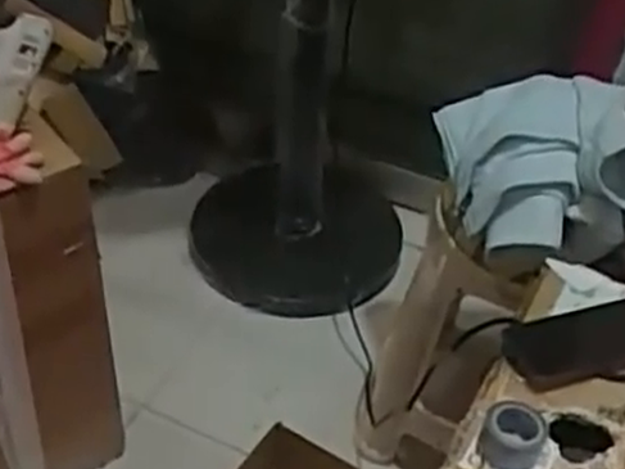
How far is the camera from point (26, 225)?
1142 millimetres

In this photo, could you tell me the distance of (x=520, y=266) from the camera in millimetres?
1212

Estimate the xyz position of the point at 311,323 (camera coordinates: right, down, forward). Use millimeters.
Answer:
(-3, 161, 1724)

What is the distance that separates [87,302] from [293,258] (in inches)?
23.47

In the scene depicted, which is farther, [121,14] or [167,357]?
[121,14]

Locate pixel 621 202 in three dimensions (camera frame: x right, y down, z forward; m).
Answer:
(0.366, -0.038, 1.144)

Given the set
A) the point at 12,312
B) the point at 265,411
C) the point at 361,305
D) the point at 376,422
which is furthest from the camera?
the point at 361,305

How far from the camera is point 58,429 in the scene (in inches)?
57.79

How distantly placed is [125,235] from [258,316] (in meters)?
0.38

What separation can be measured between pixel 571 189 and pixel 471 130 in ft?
0.88

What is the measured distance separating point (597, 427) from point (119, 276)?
1097 millimetres

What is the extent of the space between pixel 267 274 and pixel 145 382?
306 mm

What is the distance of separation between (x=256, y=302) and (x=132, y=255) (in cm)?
27.6

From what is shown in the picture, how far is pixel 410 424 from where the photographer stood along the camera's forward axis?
143.2 centimetres

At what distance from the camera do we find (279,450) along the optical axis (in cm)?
124.6

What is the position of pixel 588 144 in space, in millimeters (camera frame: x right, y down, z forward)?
(336, -109, 1177)

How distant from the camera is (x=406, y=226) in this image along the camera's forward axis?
1.99 m

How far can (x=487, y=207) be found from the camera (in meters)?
1.22

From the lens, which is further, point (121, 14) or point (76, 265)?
point (121, 14)

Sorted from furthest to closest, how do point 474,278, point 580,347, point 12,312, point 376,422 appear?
point 376,422 → point 474,278 → point 12,312 → point 580,347

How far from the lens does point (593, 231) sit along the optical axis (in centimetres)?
118.3

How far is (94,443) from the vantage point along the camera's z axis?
1.48 meters

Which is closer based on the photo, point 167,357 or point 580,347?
point 580,347
